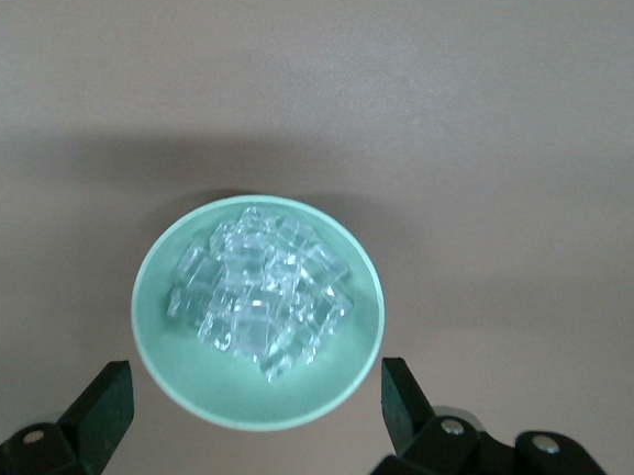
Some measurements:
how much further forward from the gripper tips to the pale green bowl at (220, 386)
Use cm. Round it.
9 cm more.
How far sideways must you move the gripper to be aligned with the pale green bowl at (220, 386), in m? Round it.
0.03 m to the left, roughly.
